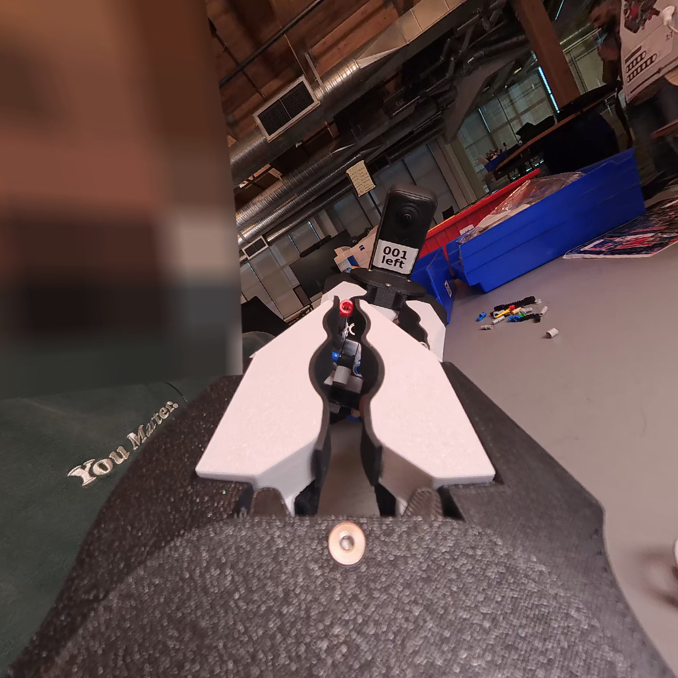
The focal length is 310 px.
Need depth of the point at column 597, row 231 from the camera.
around 48.5 centimetres

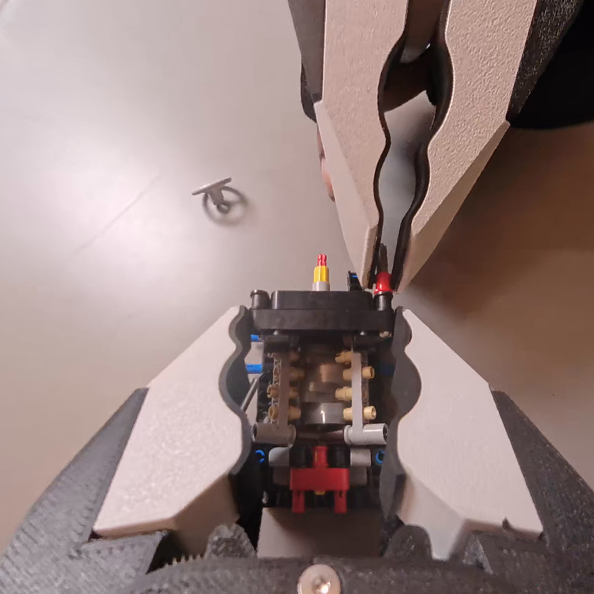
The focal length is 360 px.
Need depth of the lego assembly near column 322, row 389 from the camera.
around 13.6 centimetres

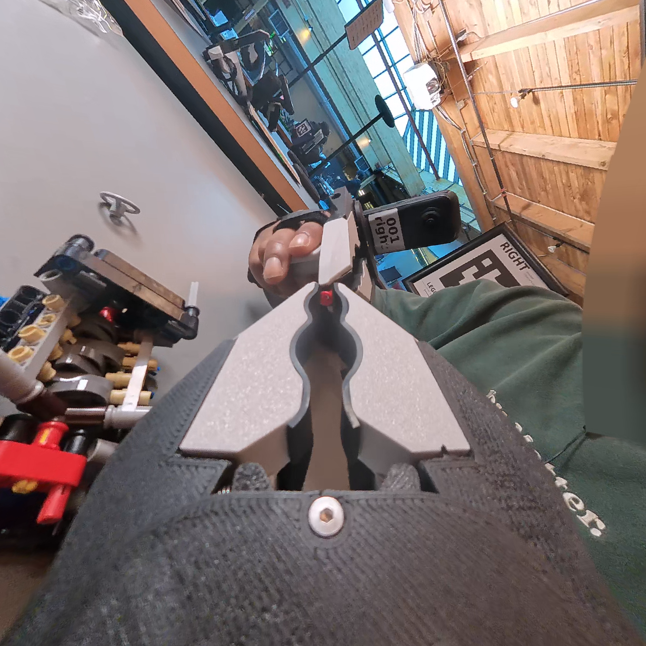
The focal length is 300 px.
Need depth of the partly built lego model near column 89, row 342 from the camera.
around 11.0 centimetres

